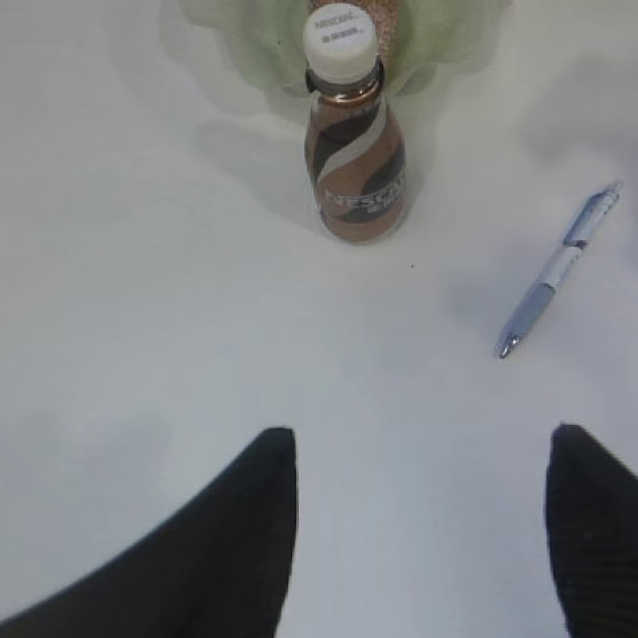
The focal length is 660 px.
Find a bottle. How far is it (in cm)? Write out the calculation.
Location: (353, 144)
Edges: (307, 132), (390, 112)
Size in pixels = √((390 − 307)² + (132 − 112)²) = 85 px
Actual size ≈ 4.4 cm
Distance = focal length × actual size ÷ size in pixels = 660 × 4.4 ÷ 85 = 34.2 cm
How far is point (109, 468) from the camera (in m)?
0.379
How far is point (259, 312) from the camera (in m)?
0.411
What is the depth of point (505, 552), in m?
0.364
